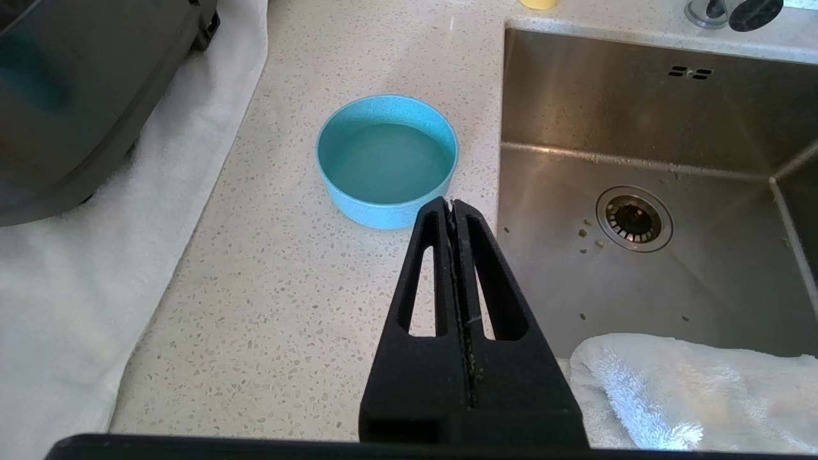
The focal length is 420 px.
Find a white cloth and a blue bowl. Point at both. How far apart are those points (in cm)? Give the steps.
White cloth: pixel (89, 259), depth ~ 32.4 cm
Blue bowl: pixel (387, 139), depth ~ 37.7 cm
Gap in the image plane ~ 25.5 cm
Depth gap = 37.7 - 32.4 = 5.3 cm
Distance = sqrt(gap in the image plane**2 + depth gap**2) = sqrt(25.5**2 + 5.3**2) = 26.0 cm
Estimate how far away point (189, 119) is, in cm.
39.3
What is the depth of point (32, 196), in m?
0.266
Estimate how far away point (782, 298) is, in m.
0.498
